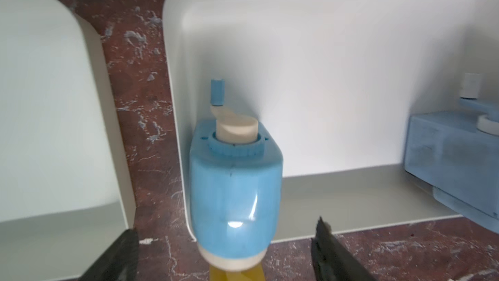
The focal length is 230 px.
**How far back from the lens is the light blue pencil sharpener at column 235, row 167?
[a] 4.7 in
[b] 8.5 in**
[a]

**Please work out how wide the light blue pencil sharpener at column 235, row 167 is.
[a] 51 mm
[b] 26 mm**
[a]

